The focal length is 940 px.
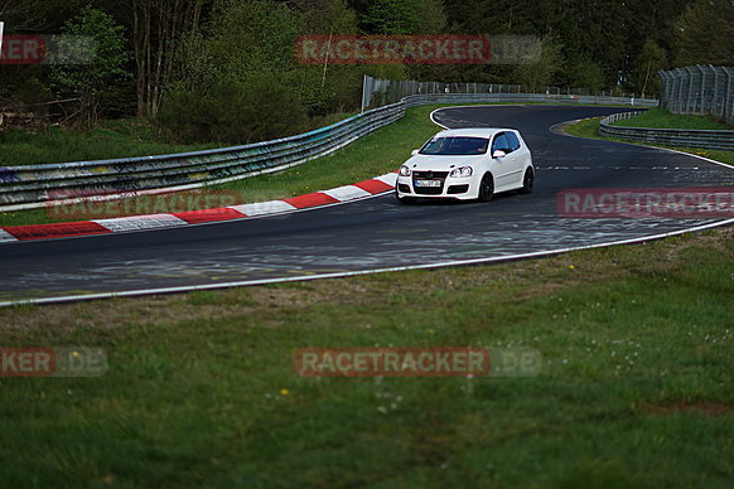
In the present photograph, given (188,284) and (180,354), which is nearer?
(180,354)

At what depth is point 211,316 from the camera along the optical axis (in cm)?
842

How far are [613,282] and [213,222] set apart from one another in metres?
8.58

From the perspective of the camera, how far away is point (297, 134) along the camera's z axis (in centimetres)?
2910

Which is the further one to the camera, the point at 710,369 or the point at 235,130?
the point at 235,130

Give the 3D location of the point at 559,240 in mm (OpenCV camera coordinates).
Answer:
(2924, -67, 14178)

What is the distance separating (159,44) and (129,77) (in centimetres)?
435

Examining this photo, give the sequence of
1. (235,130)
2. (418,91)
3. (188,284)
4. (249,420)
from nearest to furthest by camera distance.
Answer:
(249,420) < (188,284) < (235,130) < (418,91)

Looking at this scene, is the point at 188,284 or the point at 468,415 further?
the point at 188,284

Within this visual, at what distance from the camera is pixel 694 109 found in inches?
1981

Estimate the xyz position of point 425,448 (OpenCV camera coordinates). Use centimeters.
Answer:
(33, 115, 532)

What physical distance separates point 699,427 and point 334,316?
3545 millimetres

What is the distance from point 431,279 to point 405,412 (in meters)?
4.74

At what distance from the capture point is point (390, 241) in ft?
46.0

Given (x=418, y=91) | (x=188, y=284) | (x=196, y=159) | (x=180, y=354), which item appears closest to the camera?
(x=180, y=354)

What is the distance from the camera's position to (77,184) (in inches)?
714

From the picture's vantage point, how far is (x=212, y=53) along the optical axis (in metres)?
35.6

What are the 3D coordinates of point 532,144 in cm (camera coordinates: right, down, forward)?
(677, -409, 3808)

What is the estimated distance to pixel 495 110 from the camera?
67.1 m

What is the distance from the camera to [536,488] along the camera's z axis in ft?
15.9

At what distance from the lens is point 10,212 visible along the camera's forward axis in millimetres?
16953

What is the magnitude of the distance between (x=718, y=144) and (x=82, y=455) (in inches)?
1399

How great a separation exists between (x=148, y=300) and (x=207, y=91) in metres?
23.7
